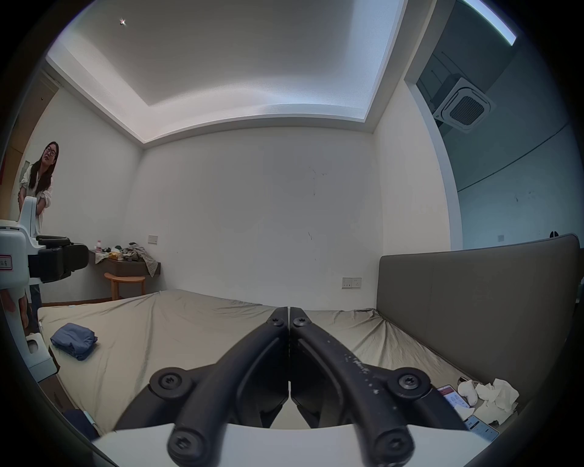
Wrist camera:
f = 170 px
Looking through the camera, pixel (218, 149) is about 171.4cm away.
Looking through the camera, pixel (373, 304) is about 140.0cm away.
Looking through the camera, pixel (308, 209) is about 155.9cm away.
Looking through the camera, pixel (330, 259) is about 148.7cm away.
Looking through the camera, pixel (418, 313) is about 73.4cm away.
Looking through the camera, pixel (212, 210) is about 161.0cm away.
